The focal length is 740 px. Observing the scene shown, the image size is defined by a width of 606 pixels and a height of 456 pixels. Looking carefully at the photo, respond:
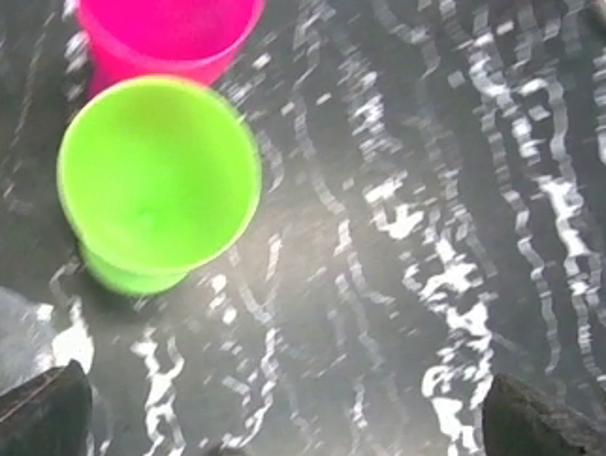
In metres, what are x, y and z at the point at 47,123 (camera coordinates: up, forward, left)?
(0.065, 0.465, 0.159)

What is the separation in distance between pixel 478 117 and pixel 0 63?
1.068ft

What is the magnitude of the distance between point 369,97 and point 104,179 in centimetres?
23.1

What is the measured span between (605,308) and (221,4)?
1.169ft

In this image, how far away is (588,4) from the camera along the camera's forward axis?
22.88 inches

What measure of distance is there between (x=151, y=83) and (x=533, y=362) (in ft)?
1.136

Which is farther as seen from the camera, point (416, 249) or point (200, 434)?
point (416, 249)

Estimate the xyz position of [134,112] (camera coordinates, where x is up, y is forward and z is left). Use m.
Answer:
(0.051, 0.330, 0.074)

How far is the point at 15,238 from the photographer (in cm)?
44.9

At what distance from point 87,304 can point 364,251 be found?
0.185 meters

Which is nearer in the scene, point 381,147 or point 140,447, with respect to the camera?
point 140,447

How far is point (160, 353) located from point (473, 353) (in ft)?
0.707

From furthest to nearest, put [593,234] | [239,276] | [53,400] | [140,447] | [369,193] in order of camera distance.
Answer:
[593,234] → [369,193] → [239,276] → [140,447] → [53,400]

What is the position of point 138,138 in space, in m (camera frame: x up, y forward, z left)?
(0.041, 0.347, 0.077)

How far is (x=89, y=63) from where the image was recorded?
477 millimetres

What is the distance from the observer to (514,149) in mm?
546

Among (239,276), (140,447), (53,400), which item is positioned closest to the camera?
(53,400)

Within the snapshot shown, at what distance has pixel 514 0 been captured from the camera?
1.855ft

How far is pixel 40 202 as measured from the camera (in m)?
0.456

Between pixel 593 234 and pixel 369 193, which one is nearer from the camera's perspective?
pixel 369 193

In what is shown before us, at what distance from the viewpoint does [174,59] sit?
42.9 cm

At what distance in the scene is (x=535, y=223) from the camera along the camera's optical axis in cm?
54.1

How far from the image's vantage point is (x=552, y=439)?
0.349ft
